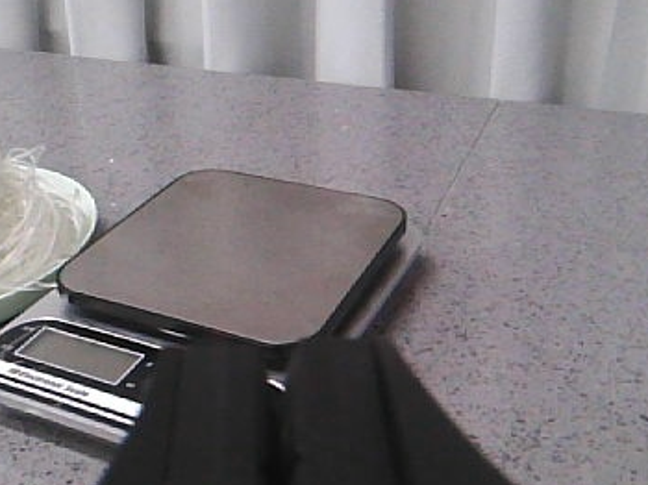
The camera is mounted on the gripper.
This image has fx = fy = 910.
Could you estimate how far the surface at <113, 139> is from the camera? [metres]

0.660 m

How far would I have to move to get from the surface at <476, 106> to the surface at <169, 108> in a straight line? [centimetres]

24.3 cm

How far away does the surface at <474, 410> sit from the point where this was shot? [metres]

0.406 m

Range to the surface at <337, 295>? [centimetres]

41.6 cm

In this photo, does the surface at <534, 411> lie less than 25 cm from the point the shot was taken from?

nope

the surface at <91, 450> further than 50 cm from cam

nope

